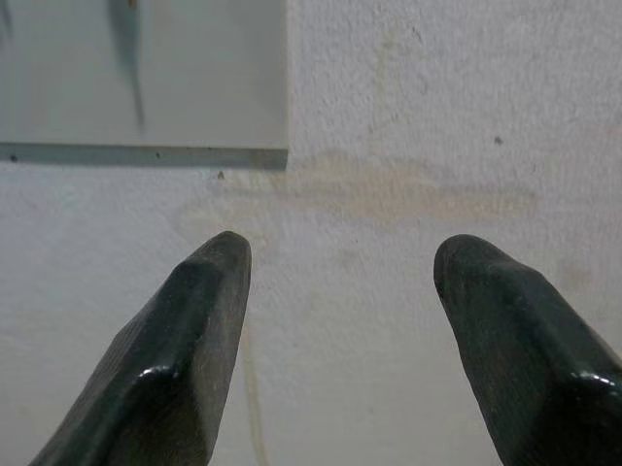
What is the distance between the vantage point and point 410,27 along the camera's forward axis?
0.165 metres

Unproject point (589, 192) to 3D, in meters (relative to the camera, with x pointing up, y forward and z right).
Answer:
(0.017, 0.186, 0.133)

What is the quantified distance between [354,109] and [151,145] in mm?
101

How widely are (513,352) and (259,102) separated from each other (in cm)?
15.2

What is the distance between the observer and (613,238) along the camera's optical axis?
19.4 cm

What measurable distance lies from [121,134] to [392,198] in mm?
138

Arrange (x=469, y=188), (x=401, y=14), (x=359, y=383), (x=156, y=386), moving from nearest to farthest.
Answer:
1. (x=156, y=386)
2. (x=401, y=14)
3. (x=469, y=188)
4. (x=359, y=383)

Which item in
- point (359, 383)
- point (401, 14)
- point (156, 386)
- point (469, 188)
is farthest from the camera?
point (359, 383)

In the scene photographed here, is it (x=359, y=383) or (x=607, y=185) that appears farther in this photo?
(x=359, y=383)

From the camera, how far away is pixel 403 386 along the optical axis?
0.804 ft

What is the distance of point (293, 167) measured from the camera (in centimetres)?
19.6

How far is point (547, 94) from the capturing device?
171 mm

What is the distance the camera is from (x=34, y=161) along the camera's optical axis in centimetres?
20.7

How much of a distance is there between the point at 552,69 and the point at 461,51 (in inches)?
1.56

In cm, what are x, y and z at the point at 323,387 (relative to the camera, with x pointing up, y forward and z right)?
(-10.3, 25.2, 0.8)

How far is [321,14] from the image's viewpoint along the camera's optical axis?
0.543 ft

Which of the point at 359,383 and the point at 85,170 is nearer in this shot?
the point at 85,170

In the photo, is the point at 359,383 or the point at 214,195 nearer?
the point at 214,195

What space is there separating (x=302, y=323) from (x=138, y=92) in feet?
0.497

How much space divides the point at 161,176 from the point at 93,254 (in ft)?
0.230

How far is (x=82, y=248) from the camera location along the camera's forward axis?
8.94 inches

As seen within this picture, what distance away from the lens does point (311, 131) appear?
0.187m

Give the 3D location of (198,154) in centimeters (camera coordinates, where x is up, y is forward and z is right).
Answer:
(3.7, 19.6, -5.6)
